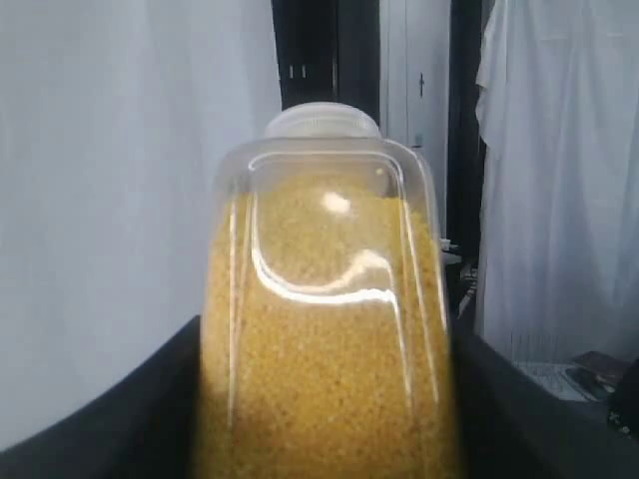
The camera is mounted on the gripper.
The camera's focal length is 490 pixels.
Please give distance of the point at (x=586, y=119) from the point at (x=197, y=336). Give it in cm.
208.2 cm
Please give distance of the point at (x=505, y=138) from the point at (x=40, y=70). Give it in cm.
183.7 cm
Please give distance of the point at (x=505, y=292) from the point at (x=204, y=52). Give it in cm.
180.8 cm
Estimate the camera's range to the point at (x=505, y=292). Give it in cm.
209.8 cm
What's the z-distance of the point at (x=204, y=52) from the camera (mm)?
655 mm
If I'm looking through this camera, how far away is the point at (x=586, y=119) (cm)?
186.6 cm
